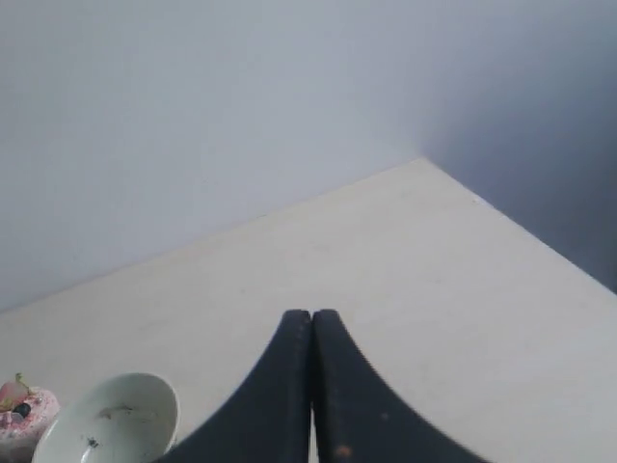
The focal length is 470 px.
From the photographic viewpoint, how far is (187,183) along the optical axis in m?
0.677

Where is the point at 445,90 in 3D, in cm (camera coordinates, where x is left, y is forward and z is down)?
(-21.6, 74.0, -19.0)

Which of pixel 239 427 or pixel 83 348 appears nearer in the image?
pixel 239 427

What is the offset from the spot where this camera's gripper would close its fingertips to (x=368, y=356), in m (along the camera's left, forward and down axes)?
(-0.063, 0.377, 0.116)

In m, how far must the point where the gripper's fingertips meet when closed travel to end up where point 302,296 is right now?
0.476

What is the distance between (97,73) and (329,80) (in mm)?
296

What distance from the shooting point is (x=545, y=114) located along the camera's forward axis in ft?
2.746

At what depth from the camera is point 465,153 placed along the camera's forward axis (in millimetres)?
825

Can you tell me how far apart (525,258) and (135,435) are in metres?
0.469

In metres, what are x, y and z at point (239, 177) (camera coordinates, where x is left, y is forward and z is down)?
(0.099, 0.700, -0.052)

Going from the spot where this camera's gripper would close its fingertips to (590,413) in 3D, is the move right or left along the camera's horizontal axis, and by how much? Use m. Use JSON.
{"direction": "right", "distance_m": 0.240}

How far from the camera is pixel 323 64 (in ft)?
2.128

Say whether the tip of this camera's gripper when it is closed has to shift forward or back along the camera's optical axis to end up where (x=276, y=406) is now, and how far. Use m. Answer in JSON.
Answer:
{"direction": "back", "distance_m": 0.045}

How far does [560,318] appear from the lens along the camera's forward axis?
1.619 ft

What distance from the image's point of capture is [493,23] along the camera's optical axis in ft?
2.305

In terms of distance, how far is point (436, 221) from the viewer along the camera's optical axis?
2.171ft

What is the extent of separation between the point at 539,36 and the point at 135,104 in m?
0.609

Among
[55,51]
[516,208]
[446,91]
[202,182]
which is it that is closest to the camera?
[55,51]

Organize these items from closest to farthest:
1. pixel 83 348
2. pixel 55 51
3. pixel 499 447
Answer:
pixel 499 447
pixel 55 51
pixel 83 348

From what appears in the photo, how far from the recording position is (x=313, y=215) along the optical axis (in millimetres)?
732

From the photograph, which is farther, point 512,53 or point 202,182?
point 512,53

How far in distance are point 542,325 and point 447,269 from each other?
12.2cm

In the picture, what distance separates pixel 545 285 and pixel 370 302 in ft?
0.636

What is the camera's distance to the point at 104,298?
667 mm

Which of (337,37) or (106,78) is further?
(337,37)

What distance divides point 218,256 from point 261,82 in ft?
0.834

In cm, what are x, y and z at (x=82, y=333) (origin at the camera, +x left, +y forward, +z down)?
(28.9, 61.8, 15.6)
